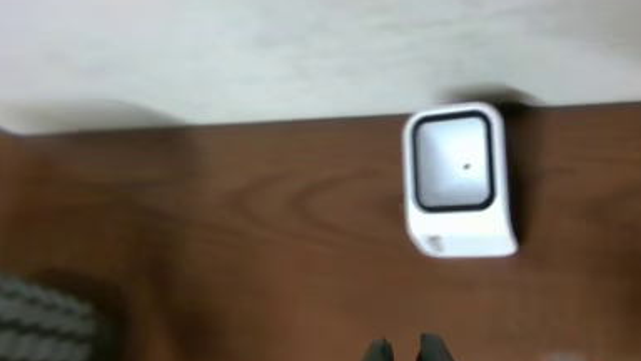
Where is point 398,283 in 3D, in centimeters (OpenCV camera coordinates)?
(7.6, 9.9, 51.8)

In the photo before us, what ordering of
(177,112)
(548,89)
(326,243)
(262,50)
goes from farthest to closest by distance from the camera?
1. (177,112)
2. (326,243)
3. (262,50)
4. (548,89)

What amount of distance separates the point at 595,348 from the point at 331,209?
295mm

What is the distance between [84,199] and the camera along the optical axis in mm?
813

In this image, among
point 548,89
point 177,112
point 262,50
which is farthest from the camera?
point 177,112

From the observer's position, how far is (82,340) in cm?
63.1

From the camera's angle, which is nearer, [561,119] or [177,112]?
[561,119]

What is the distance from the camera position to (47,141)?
92.1 centimetres

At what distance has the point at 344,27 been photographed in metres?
0.468

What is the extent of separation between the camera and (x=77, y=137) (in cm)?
88.3

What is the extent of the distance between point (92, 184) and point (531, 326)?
2.091ft

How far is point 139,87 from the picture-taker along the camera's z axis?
26.83 inches

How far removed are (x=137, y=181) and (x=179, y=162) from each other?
0.233 ft

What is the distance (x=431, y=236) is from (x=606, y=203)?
6.19 inches

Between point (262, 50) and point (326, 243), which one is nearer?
point (262, 50)

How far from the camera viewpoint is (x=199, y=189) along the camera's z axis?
0.704m

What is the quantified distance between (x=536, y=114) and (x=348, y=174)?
209 millimetres

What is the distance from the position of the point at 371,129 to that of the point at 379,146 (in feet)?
0.084

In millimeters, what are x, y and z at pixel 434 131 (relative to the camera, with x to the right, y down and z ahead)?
(101, -43, 467)

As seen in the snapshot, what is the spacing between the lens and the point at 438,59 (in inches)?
18.89

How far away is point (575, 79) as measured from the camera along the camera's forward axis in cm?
45.6

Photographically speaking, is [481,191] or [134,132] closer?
[481,191]

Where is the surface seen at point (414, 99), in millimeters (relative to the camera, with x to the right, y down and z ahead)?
(98, -84, 554)
